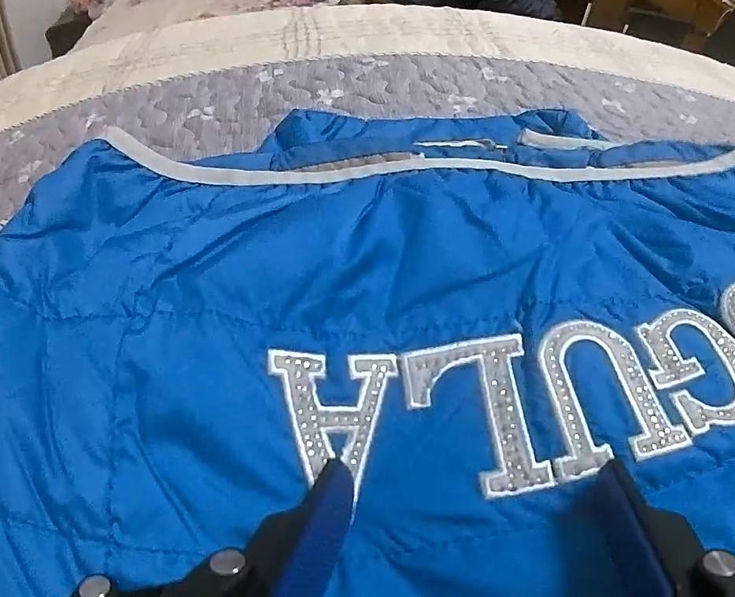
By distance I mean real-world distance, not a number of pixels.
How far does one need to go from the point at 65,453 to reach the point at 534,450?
12.6cm

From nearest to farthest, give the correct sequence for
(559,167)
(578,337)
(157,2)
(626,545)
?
(626,545) → (578,337) → (559,167) → (157,2)

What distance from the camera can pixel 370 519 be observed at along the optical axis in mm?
105

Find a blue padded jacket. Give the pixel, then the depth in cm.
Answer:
[394, 277], 15.4 cm

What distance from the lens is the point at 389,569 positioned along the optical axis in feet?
0.320

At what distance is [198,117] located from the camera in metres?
0.296

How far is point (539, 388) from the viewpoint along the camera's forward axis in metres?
0.123

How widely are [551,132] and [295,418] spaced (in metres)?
0.209

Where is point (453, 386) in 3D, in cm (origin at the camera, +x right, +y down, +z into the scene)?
(2.3, 2.4, 12.7)

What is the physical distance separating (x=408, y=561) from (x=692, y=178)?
217mm

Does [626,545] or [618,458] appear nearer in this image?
[626,545]

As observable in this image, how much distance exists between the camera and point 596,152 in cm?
21.8

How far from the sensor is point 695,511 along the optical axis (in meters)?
0.091

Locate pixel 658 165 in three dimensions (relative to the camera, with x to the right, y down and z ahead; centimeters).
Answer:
(14.1, -7.2, 20.5)

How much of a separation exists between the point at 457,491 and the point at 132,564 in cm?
8.3

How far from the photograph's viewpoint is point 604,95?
1.125 ft

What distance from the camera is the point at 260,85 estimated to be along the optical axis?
12.69 inches

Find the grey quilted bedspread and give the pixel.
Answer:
(315, 88)

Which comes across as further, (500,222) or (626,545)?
(500,222)
